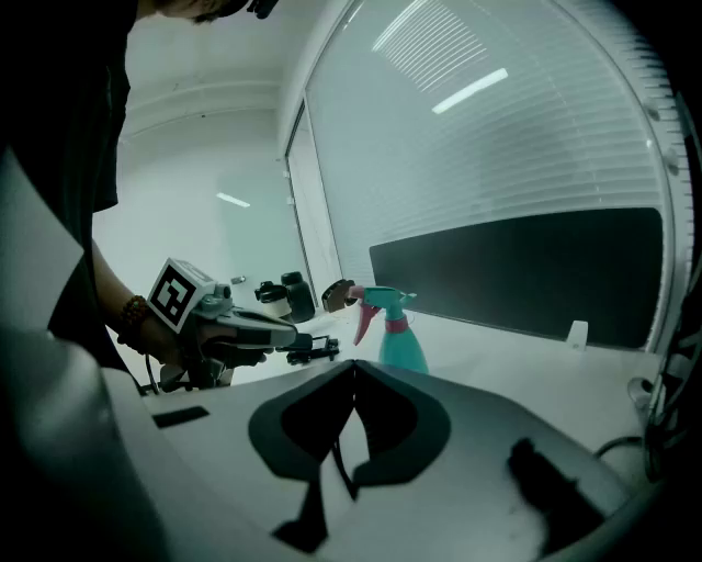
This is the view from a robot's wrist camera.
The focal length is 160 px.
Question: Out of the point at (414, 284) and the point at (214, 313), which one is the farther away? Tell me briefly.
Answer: Farther: the point at (414, 284)

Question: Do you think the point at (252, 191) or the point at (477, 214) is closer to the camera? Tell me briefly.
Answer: The point at (477, 214), by the look of it.

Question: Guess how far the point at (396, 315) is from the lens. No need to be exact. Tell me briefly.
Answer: Depth: 20 cm.

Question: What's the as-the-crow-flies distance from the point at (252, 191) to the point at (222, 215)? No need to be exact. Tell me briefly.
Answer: Around 49 cm, point to point.

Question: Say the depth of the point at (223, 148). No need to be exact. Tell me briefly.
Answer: Looks like 152 cm.

